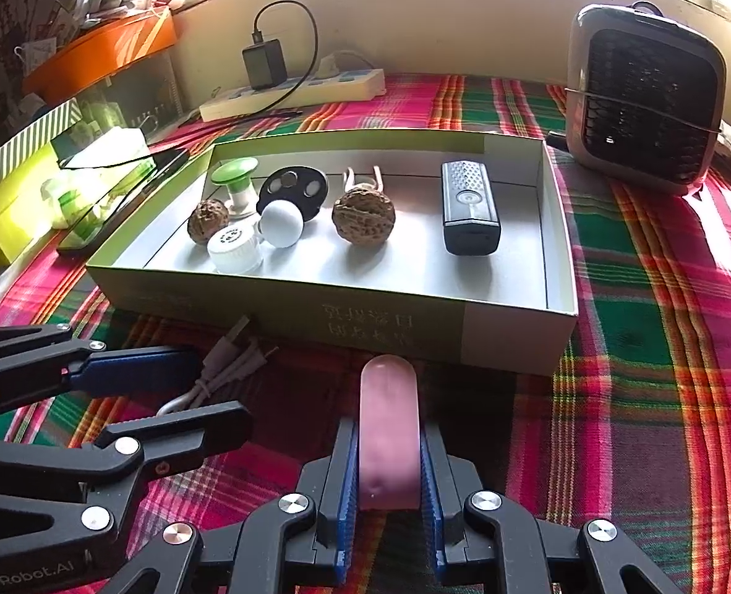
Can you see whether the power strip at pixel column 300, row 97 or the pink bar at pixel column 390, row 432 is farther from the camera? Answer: The power strip
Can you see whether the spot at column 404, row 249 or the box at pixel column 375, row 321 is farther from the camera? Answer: The spot at column 404, row 249
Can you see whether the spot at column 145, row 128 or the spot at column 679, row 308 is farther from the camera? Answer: The spot at column 145, row 128
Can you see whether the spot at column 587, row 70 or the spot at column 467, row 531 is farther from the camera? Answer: The spot at column 587, row 70
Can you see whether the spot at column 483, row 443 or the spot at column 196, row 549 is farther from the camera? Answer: The spot at column 483, row 443
